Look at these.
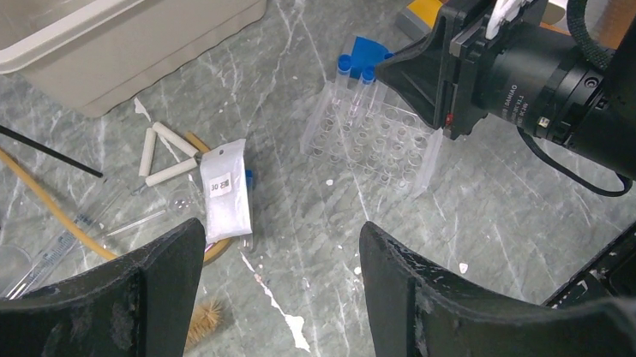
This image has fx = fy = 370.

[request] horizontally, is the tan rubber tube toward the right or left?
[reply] left
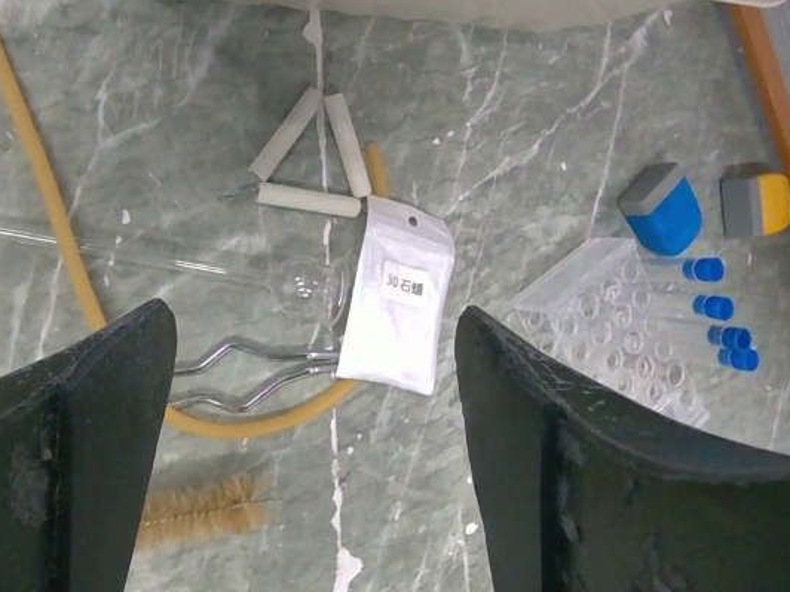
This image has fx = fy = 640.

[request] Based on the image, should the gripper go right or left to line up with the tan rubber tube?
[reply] left
